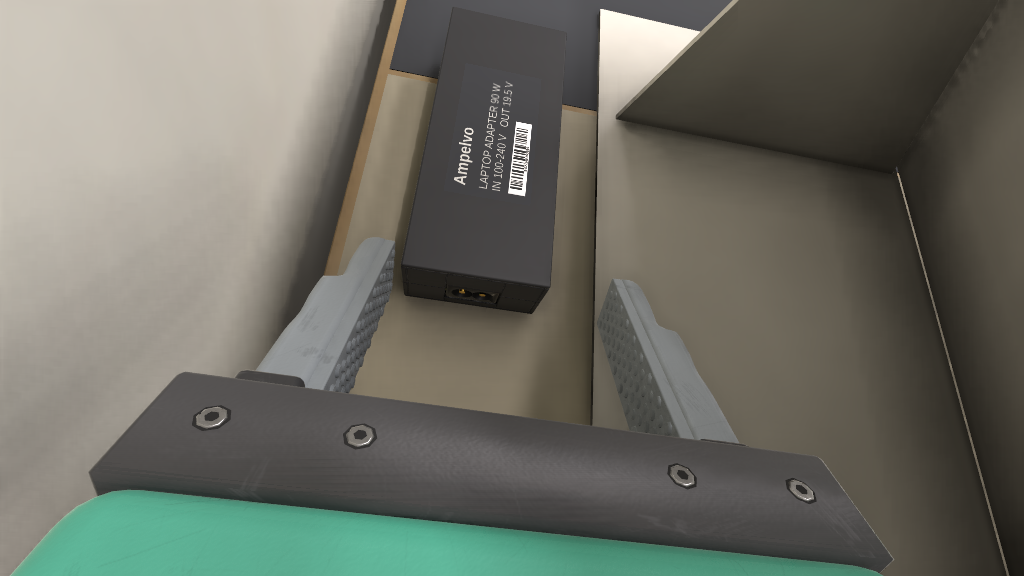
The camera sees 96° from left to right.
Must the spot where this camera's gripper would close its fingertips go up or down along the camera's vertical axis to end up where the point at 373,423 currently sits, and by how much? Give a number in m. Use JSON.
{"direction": "down", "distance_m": 0.022}

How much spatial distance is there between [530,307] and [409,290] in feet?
0.172

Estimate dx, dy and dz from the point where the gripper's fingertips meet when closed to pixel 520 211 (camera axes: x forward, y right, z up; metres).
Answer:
(0.027, 0.007, 0.030)

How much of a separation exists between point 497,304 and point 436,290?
2.8 centimetres

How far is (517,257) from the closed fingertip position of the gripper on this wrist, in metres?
0.023

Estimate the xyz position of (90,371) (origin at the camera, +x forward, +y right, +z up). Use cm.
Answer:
(9.3, -8.4, -1.7)

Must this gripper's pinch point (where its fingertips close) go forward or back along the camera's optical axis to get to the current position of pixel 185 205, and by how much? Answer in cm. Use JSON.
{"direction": "back", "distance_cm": 4.9}

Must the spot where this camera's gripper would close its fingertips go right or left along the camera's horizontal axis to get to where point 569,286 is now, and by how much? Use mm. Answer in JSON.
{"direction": "right", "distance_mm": 31}

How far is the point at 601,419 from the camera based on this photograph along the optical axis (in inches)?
7.80

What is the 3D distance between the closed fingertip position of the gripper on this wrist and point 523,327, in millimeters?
50

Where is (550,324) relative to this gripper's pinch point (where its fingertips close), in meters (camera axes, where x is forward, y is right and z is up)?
(0.048, 0.021, -0.018)

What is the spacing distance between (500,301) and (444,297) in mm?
24

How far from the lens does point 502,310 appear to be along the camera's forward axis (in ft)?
0.693

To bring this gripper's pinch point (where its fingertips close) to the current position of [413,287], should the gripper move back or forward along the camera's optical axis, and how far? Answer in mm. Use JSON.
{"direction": "forward", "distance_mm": 30}

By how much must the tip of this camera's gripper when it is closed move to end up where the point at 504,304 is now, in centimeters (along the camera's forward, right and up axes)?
(3.9, 0.0, -0.9)

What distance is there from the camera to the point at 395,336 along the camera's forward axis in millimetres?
199

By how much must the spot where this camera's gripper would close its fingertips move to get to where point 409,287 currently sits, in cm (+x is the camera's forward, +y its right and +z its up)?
(3.1, -3.9, -0.1)

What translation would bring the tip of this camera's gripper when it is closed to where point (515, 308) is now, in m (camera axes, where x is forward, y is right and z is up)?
(0.043, 0.005, -0.011)

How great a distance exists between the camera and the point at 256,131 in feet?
0.485

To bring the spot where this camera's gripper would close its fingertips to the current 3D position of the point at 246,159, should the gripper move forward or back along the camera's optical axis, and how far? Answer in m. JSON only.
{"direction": "back", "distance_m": 0.021}
